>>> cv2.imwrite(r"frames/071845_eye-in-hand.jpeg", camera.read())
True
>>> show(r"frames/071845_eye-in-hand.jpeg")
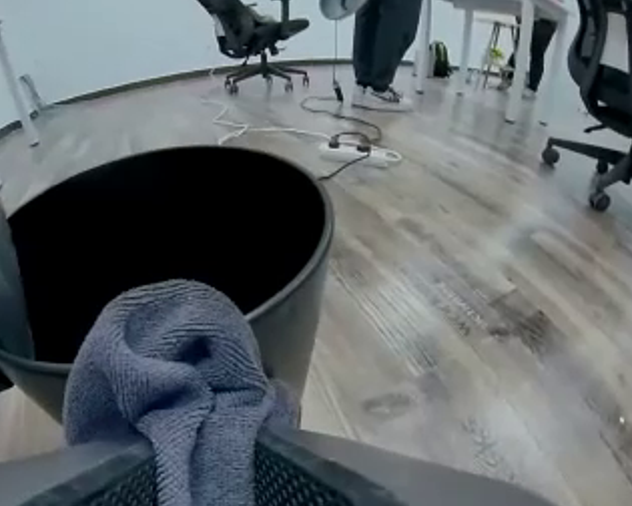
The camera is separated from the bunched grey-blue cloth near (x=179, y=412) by 7.8 cm.
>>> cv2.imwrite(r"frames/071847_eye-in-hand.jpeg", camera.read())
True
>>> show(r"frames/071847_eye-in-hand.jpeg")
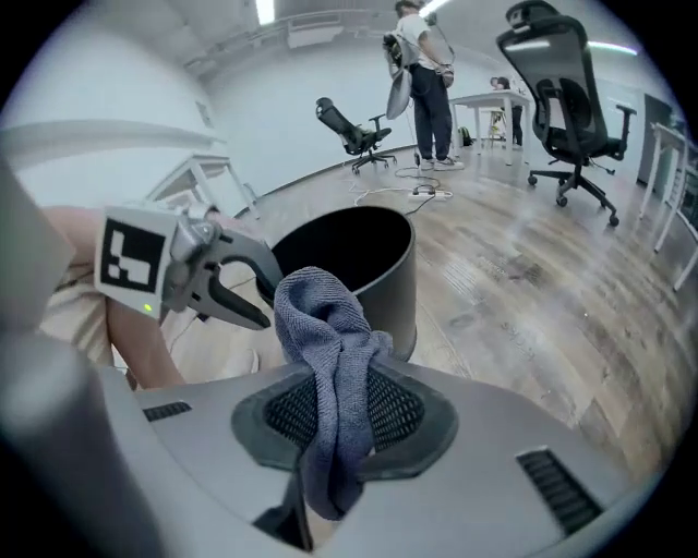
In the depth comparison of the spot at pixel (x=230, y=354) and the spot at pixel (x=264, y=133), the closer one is the spot at pixel (x=230, y=354).
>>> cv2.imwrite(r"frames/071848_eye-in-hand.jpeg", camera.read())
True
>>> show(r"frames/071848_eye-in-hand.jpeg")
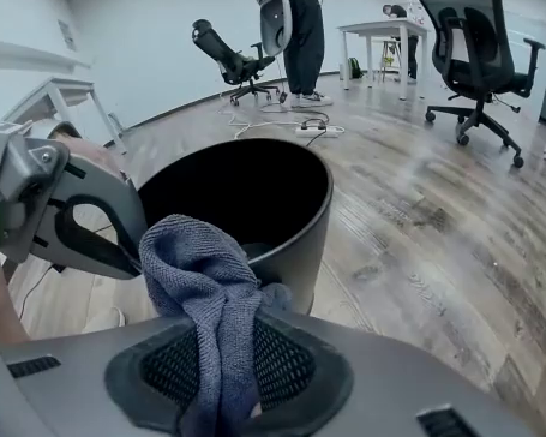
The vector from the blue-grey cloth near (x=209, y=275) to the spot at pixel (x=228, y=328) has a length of 3.1 cm.
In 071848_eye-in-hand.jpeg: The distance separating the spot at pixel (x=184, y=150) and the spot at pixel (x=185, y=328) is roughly 121.3 cm.
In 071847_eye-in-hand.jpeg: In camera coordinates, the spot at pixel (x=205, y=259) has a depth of 13.2 cm.
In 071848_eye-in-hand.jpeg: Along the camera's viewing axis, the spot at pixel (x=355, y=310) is 30.2 cm out.
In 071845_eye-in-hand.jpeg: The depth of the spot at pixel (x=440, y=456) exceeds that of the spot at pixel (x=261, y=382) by 20.1 cm.
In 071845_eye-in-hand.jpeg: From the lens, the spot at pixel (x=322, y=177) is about 82.6 cm away.
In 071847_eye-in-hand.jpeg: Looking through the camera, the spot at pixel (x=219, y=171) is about 123.3 cm away.
